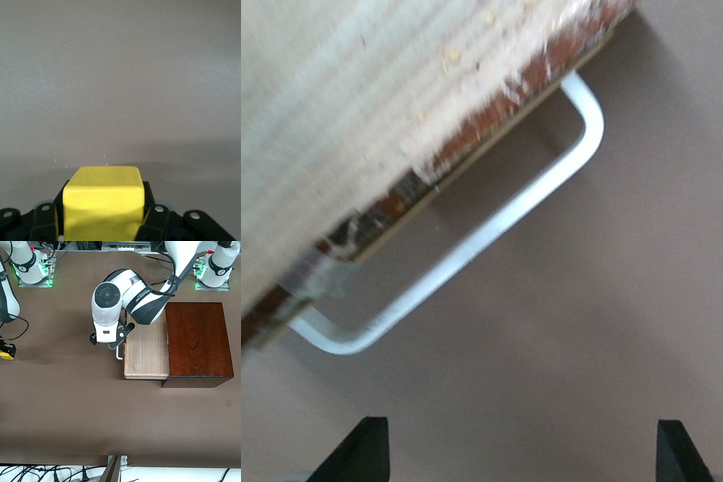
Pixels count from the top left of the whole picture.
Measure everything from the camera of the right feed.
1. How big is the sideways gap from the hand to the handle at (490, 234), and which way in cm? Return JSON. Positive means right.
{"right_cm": -1.7}
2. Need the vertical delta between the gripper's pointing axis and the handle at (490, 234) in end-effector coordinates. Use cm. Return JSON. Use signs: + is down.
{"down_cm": -6.8}
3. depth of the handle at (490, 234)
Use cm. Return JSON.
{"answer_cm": 20.4}
